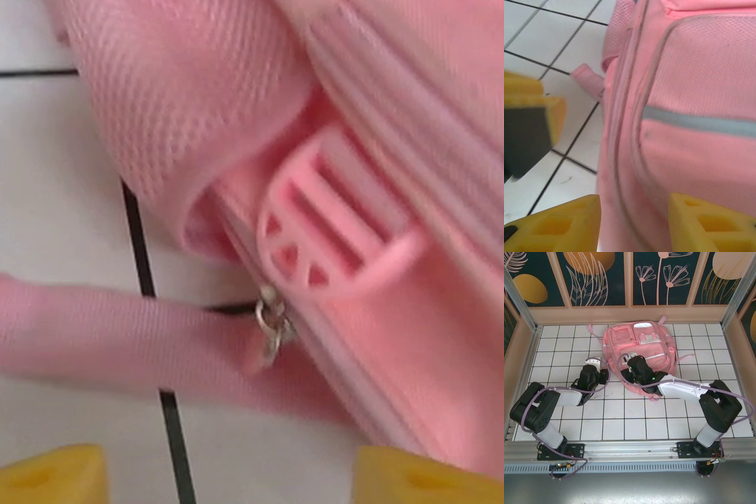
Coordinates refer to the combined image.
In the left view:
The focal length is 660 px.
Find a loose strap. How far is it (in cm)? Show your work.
Pixel: (74, 341)
Edge pixels: (136, 394), (152, 301)
Apparent size = sqrt((152 - 136)^2 + (394 - 301)^2) = 94 px
Actual size: about 2.6 cm
Distance from the camera = focal length * actual size / apparent size = 660 * 2.6 / 94 = 18.3 cm
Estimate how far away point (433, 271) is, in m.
0.128
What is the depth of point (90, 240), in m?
0.192
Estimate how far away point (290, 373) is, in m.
0.174
